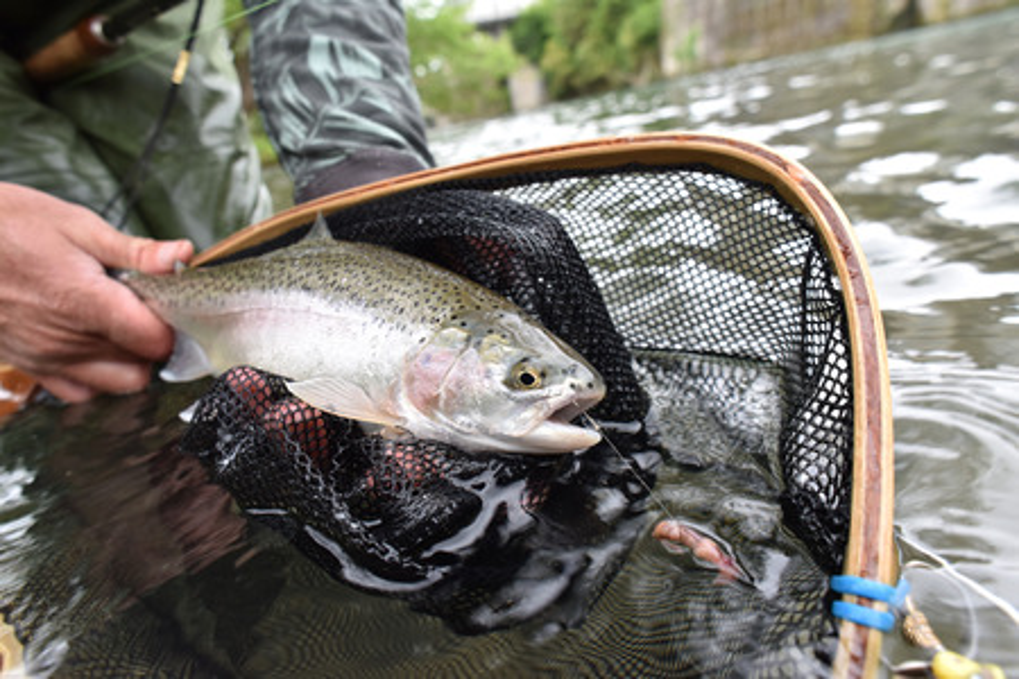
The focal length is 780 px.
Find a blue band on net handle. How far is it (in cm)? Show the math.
Position in the image: (870, 594)
Endpoints: (832, 587), (900, 605)
Size in the image = √((900 − 832)² + (605 − 587)²) = 70 px
Actual size ≈ 3.7 cm
Distance = focal length × actual size / size in the image = 780 × 3.7 / 70 = 41.2 cm
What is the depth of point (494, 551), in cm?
55.9
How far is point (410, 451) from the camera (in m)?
0.597
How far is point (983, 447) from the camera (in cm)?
60.1
